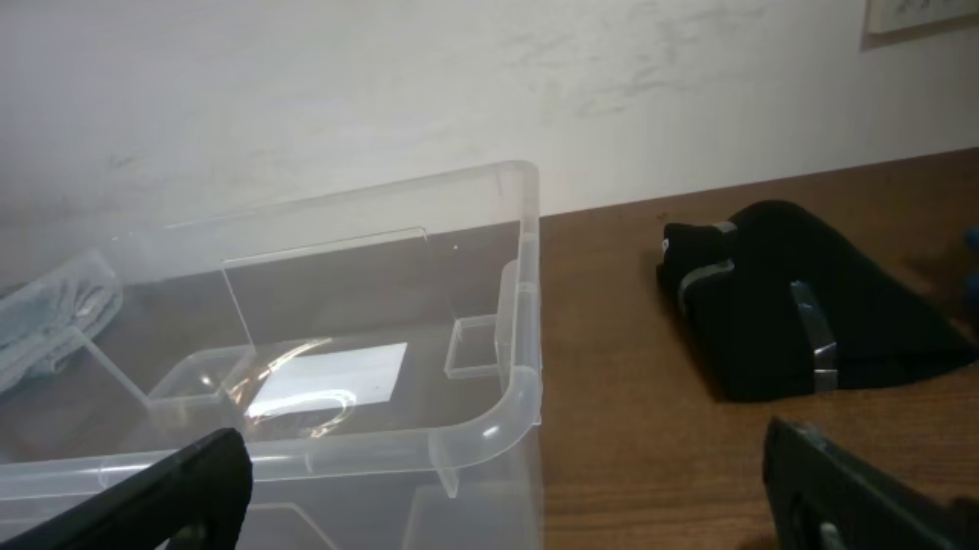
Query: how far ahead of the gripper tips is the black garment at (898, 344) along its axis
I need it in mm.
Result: About 173 mm along the axis.
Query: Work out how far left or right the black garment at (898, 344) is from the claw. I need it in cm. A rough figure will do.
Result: For the black garment at (898, 344): 24 cm right.
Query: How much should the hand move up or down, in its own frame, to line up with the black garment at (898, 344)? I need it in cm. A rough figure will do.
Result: It's 9 cm down in the gripper's frame.
